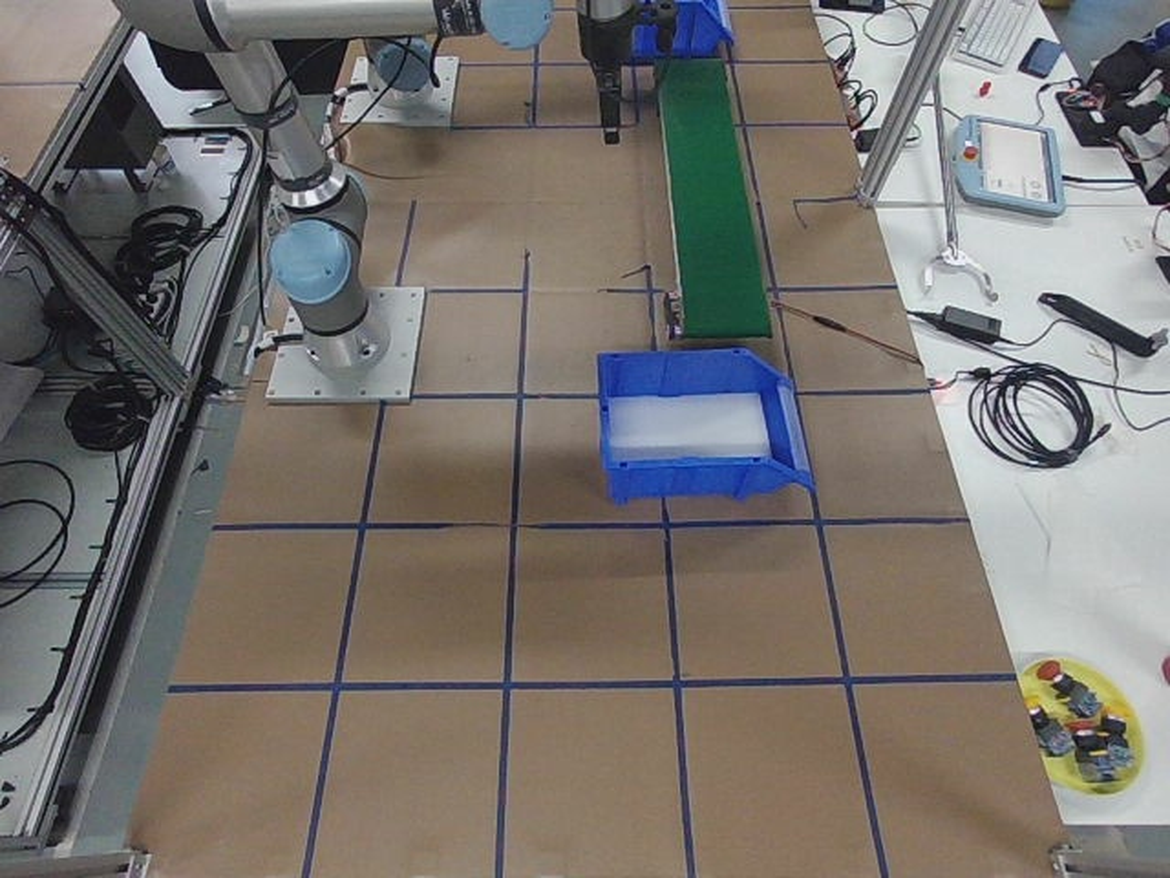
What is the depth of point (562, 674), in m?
0.953
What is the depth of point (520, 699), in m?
0.936
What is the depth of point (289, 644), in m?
0.977
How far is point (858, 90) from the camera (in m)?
1.678
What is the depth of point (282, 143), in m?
0.979
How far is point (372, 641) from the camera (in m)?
0.977
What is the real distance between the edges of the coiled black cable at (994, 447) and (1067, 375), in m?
0.219
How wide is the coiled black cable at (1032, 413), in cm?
21.7
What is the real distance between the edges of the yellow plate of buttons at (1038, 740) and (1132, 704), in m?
0.166
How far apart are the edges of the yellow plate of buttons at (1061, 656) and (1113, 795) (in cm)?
18.2
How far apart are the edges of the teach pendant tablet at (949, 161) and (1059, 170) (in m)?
0.243
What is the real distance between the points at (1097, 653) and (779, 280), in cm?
79.8
